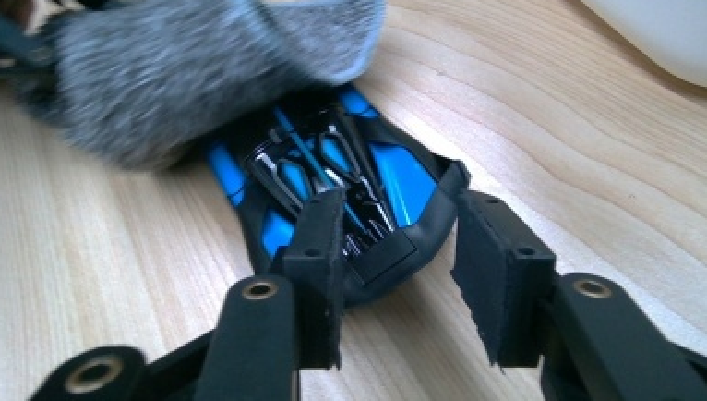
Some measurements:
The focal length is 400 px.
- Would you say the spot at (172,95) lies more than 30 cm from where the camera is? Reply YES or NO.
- NO
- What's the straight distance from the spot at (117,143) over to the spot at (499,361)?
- I get 15.3 cm.
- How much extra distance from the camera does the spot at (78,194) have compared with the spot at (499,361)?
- 11.7 cm, approximately.
